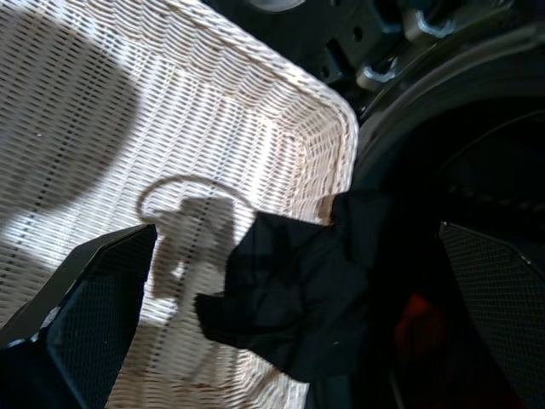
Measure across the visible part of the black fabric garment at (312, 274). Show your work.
True size ≈ 15.9 cm
Endpoints: (271, 363), (351, 191)
Size in the image = √((351 − 271)² + (363 − 191)²) = 190 px
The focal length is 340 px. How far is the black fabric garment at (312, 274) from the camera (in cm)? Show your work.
Distance = focal length × true size / size in the image = 340 × 15.9 / 190 = 28.5 cm
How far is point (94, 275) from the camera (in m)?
0.076
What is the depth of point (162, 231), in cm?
29.4
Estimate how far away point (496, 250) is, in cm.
8.0
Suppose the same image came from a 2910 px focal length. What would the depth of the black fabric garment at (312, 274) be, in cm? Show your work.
Distance = focal length × true size / size in the image = 2910 × 15.9 / 190 = 243.5 cm
